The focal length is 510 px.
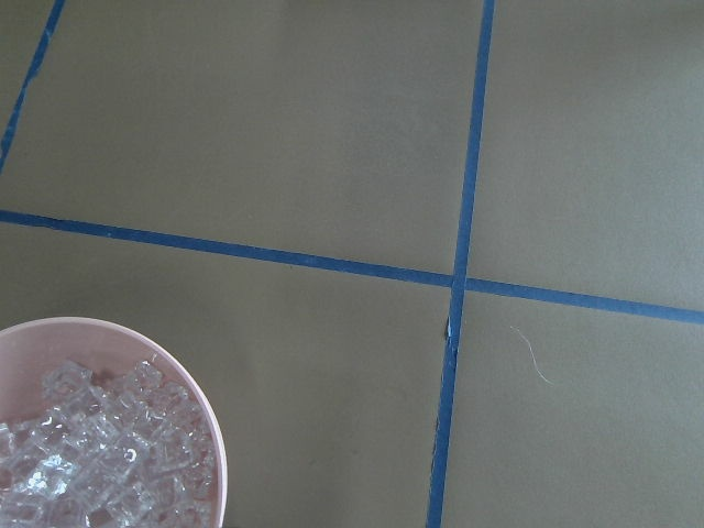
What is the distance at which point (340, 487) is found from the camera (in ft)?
1.212

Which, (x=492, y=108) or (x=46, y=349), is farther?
(x=492, y=108)

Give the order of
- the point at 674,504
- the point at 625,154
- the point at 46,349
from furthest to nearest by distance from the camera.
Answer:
the point at 625,154 → the point at 674,504 → the point at 46,349

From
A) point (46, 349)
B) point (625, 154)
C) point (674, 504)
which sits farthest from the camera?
point (625, 154)

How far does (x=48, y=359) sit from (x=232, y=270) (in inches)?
5.55

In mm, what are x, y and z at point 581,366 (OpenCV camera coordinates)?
(175, 80, 391)

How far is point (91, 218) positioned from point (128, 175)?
0.047 m

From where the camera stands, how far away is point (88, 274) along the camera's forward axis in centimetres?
41.2

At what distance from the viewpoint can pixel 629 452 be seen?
0.374 metres

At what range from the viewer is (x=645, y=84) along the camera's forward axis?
0.455 metres

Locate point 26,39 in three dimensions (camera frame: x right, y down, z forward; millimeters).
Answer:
(-304, -208, 471)

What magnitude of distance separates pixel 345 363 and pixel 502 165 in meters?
0.213

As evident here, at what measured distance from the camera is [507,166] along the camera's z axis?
0.434 meters

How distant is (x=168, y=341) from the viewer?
0.397 metres

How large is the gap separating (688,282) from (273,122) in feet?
1.209

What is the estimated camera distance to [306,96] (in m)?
0.453

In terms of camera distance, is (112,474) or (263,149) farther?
(263,149)

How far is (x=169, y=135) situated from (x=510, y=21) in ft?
1.077

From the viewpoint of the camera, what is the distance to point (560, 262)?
1.352 feet

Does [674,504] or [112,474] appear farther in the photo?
[674,504]

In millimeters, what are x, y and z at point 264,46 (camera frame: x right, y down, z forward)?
(-81, -198, 467)

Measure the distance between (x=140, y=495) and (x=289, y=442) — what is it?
104 millimetres

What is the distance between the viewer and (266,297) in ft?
1.333
